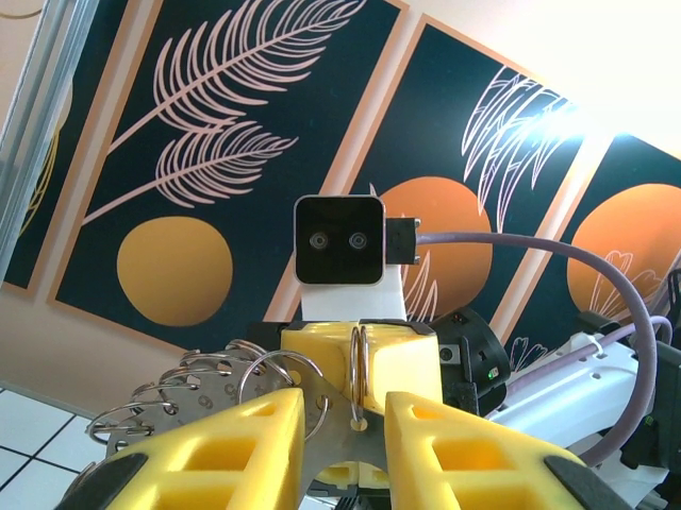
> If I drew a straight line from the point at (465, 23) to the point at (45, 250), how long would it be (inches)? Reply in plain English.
Taking depth into account, the point at (465, 23) and the point at (45, 250) are 28.3 inches apart.
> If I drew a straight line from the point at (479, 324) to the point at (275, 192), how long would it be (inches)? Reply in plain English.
Taking depth into account, the point at (479, 324) and the point at (275, 192) are 17.5 inches apart.
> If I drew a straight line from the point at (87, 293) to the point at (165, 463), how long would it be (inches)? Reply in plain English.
Taking depth into account, the point at (87, 293) and the point at (165, 463) are 27.3 inches apart.
